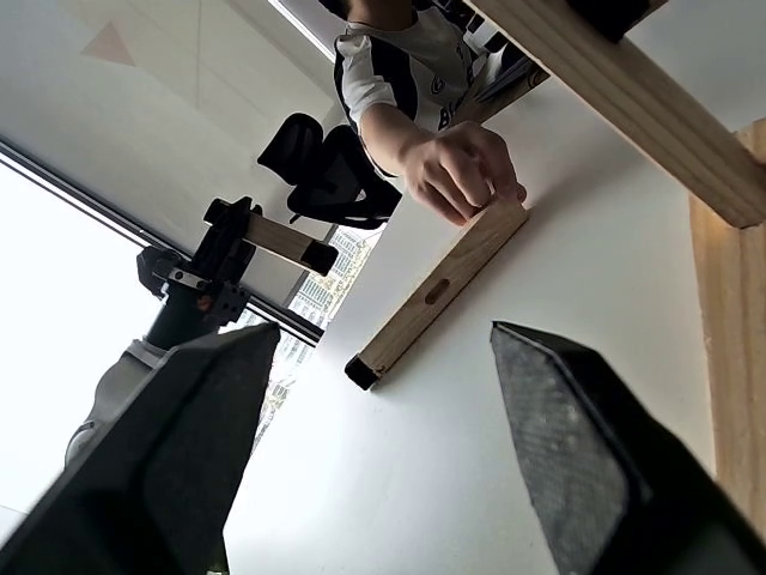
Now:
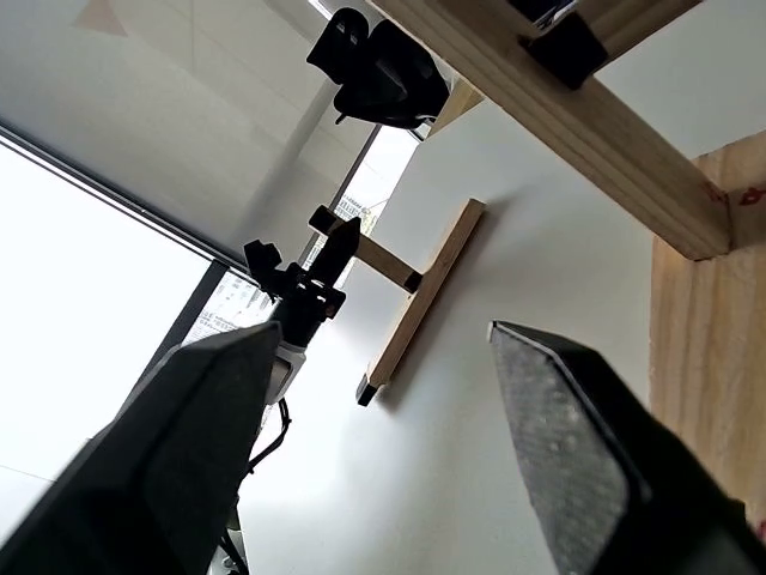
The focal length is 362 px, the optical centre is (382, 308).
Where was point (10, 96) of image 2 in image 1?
[13, 116]
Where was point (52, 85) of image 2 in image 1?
[56, 108]
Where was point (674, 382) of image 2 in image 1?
[735, 350]
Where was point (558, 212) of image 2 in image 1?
[574, 208]
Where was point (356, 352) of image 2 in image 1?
hidden
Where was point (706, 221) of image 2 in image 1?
[752, 182]
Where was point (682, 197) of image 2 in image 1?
[727, 155]
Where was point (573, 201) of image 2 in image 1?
[590, 197]
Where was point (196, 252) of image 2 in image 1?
hidden
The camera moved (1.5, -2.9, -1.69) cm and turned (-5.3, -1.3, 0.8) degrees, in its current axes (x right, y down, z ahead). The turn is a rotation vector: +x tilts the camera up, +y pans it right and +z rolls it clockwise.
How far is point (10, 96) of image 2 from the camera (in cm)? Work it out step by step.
In image 1: (13, 116)
Lens distortion: too large to triangulate
Estimated depth ≈ 111.4 cm
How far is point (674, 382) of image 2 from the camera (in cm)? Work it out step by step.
In image 1: (735, 350)
Lens distortion: small
Corrected for the turn = (735, 350) rotated by (5.3, 1.3, -0.8) degrees = (750, 312)
Parallax in x = 750 - 674 = 76 px
Pixels from centre = 750 - 382 = 368 px
Depth = (focal length × move right - pixels from centre × move ahead) / parallax = (362 × 1.5 - 368 × (-1.69)) / 76 = (543 - (-621.92)) / 76 = 1164.92 / 76 = 15.3 cm
